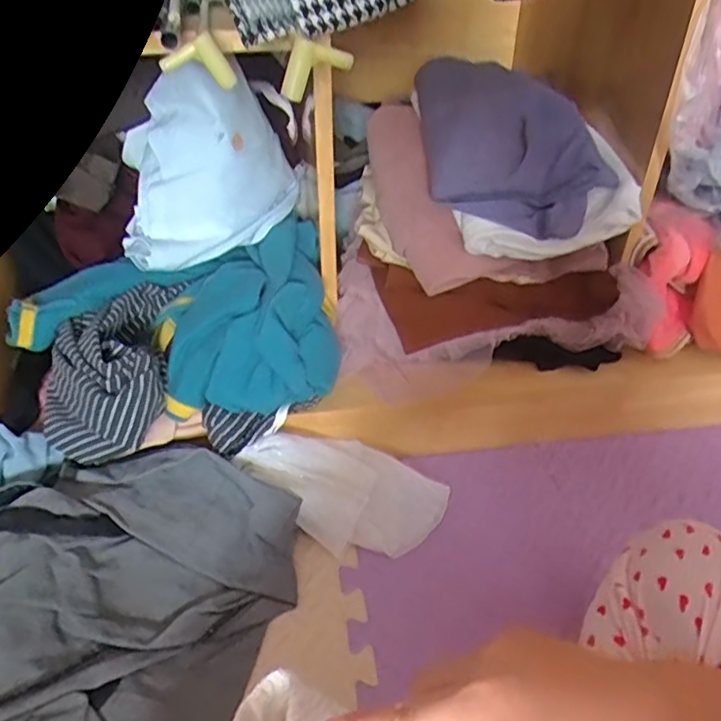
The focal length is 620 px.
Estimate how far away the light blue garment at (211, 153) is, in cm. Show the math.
Endpoints: (191, 61), (190, 266)
True span ≈ 25.6 cm
Apparent span = sqrt((191 - 190)^2 + (266 - 61)^2) = 205 px
Distance from the camera = focal length * true span / apparent span = 620 * 25.6 / 205 = 77.4 cm
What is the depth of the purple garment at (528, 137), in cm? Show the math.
Endpoints: (428, 178), (618, 178)
True span ≈ 24.1 cm
Apparent span = 618 - 428 = 190 px
Distance from the camera = focal length * true span / apparent span = 620 * 24.1 / 190 = 78.6 cm
